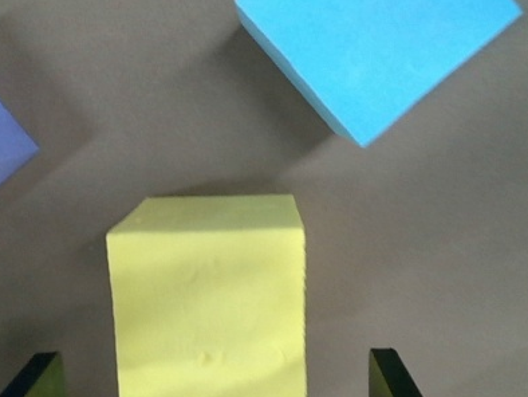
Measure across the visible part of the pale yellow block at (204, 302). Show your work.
Real size ~ 6.0 cm
Endpoints: (113, 304), (304, 301)
Size in pixels = sqrt((304 - 113)**2 + (304 - 301)**2) = 191 px
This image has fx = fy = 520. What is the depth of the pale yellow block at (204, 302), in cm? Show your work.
Depth = focal length * real size / size in pixels = 520 * 6.0 / 191 = 16.3 cm
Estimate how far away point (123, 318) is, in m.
0.165
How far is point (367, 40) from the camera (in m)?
0.152
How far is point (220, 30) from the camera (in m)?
0.209
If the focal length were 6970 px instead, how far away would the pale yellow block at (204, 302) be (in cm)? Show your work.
Depth = focal length * real size / size in pixels = 6970 * 6.0 / 191 = 219.0 cm
